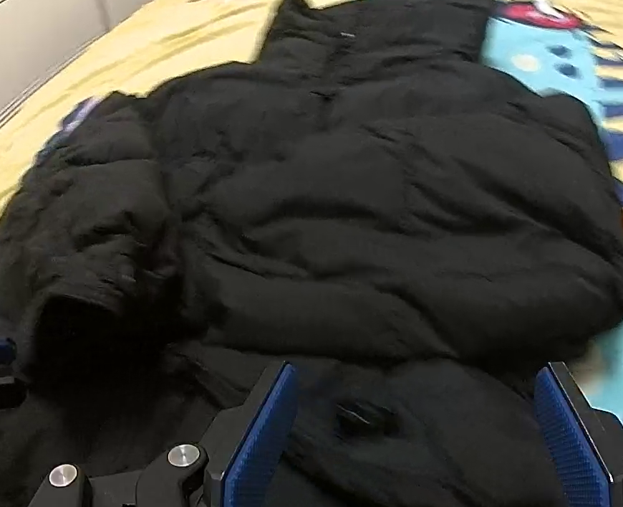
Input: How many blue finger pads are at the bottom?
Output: There are two blue finger pads.
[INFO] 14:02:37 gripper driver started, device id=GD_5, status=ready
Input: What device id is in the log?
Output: The device id is GD_5.
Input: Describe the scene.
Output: A black quilted garment is spread out on a colourful cloth with yellow and light blue areas. Black gripper fingers with blue pads reach in from the bottom of the view. A pale surface shows in the top left corner.
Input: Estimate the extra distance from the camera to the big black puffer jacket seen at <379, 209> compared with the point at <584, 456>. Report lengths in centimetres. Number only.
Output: 17.0
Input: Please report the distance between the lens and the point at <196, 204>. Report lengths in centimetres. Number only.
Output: 29.9
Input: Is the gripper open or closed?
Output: The gripper is open.
